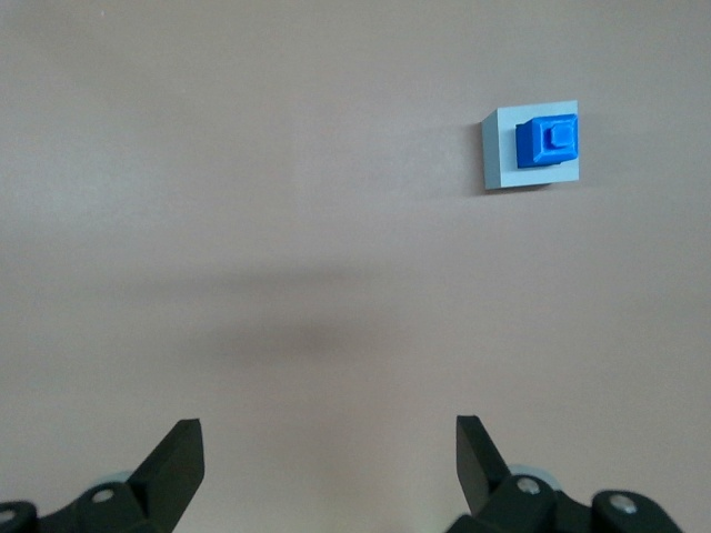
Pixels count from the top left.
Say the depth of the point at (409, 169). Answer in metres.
That's 0.582 metres.
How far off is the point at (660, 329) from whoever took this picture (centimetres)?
That's 59.1 centimetres.
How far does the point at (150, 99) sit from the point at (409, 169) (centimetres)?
About 37.1 centimetres, straight-line.
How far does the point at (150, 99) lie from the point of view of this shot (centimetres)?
Somewhere near 58.9 centimetres.
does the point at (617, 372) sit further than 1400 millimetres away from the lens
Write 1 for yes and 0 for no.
0
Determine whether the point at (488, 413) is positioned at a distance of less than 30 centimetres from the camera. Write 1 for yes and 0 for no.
0
